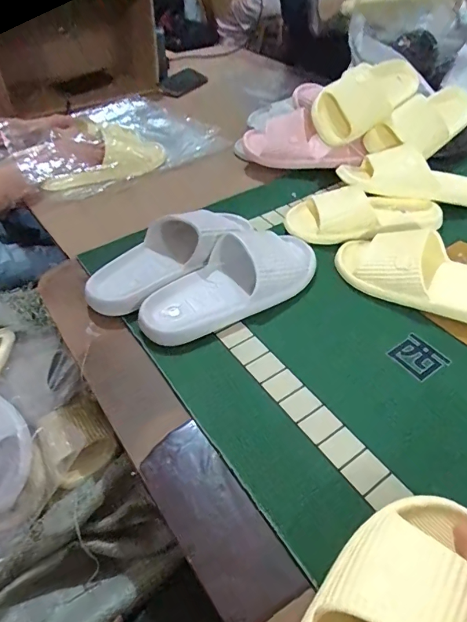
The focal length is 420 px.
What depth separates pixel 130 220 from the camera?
1007 millimetres

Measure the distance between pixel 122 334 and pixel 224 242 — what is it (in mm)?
185

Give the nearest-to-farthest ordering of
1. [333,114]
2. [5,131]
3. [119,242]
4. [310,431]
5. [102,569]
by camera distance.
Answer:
[310,431] < [102,569] < [119,242] < [333,114] < [5,131]

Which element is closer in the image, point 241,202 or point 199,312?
point 199,312

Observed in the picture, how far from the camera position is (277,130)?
0.85 m

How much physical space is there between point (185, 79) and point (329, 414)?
1.12 metres

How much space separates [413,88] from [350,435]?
743 millimetres

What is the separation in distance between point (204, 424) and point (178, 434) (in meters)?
0.03

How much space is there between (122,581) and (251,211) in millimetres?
595

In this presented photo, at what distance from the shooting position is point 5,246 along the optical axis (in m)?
0.91

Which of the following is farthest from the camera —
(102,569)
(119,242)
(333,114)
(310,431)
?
(333,114)

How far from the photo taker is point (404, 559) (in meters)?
0.31

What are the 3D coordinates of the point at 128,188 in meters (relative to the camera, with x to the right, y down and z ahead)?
(-0.219, -0.256, 0.872)

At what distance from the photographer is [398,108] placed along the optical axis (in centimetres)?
76.4

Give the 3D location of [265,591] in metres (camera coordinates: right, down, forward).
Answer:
(0.026, 0.224, 0.333)

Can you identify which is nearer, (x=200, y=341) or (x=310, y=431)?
(x=310, y=431)

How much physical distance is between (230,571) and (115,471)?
22.4 cm

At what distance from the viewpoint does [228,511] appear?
0.37 meters

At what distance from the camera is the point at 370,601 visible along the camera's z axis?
0.941 ft

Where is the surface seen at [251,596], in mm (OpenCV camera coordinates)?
(14, 227, 331)

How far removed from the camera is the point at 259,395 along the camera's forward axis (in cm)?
46.5

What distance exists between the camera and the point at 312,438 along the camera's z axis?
42.9cm

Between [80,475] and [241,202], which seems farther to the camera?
[241,202]
